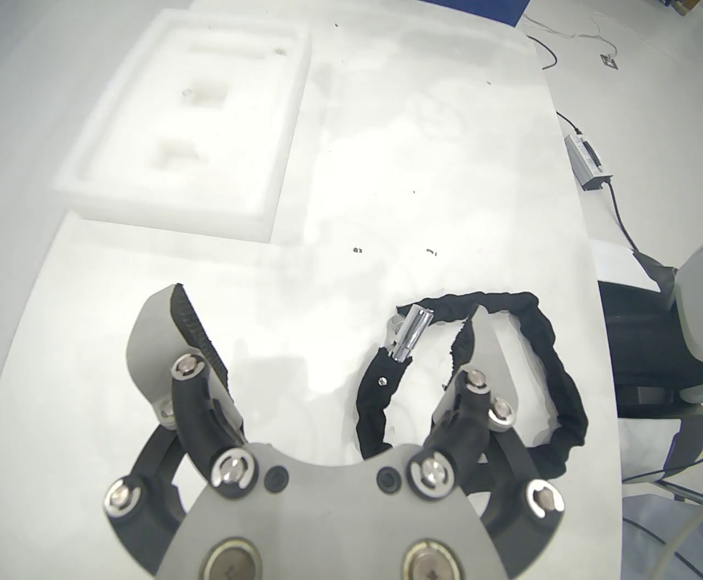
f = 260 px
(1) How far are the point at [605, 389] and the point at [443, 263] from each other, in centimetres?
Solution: Approx. 21.4 centimetres
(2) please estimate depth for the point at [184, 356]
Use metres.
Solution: Approx. 0.088 metres
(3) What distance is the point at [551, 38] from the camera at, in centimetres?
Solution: Approx. 154.8 centimetres
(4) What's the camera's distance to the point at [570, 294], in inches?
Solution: Approx. 11.2 inches
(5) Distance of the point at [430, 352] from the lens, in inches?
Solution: Approx. 9.8 inches
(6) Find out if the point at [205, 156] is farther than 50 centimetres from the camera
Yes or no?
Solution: No
